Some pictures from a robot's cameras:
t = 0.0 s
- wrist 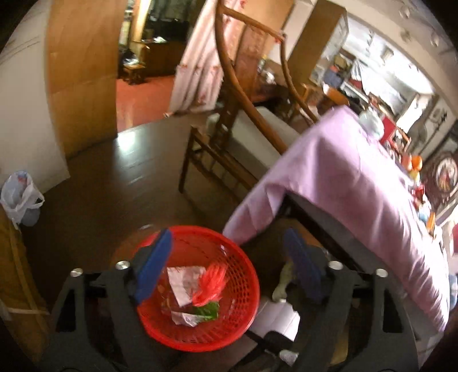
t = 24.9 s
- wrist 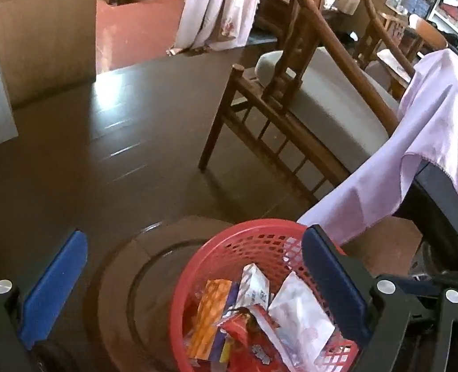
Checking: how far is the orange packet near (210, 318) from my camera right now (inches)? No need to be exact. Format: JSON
{"value_in": 11}

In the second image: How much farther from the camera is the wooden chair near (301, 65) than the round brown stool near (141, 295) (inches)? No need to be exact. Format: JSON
{"value_in": 7}

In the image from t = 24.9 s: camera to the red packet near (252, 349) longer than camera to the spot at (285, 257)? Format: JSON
{"value": false}

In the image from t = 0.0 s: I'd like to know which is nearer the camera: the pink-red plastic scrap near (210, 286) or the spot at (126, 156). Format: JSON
{"value": "pink-red plastic scrap near (210, 286)"}

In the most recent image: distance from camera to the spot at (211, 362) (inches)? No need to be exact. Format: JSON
{"value_in": 9}

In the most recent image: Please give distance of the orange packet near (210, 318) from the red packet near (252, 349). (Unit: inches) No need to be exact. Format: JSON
{"value_in": 3}

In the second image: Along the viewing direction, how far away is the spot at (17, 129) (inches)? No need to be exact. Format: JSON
{"value_in": 34}

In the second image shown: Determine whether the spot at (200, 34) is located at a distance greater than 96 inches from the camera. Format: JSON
{"value": false}

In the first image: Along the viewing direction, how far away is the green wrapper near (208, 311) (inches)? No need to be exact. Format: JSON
{"value_in": 11}

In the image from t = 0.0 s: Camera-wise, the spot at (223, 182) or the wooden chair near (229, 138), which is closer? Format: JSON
{"value": "wooden chair near (229, 138)"}

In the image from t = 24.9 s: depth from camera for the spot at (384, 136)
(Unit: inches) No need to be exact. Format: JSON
{"value_in": 24}

